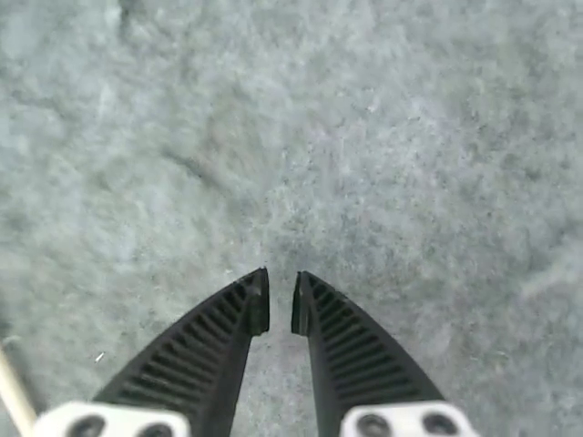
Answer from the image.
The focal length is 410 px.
Length of the straight line joining the spot at pixel (320, 96) and the spot at pixel (498, 66)? In millimetres, please. Digits only.
62
how far between the spot at pixel (352, 298) and the spot at pixel (544, 235)
In millimetres, please. Digits only.
70
Taking depth into account, what's the distance between the spot at pixel (168, 152) and the spot at pixel (93, 258)? In millimetres, please. Digits only.
42
Could you estimate how far the spot at pixel (544, 235) is from the camera? In millimetres, please. Digits only.
143
Range to the spot at pixel (168, 152)? In millimetres, please. Digits only.
134
Along the viewing direction, how far away is the spot at pixel (498, 66)? In millimetres, please. Digits only.
140
Please report the distance between the lens and the spot at pixel (370, 208). In millimetres, please. Digits only.
139
